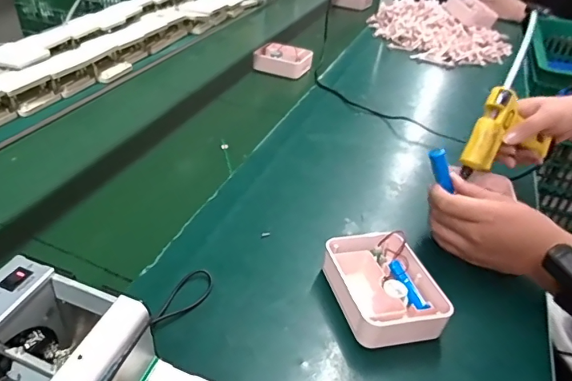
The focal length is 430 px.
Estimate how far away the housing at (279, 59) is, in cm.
106.4
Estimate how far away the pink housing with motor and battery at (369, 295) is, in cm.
48.6
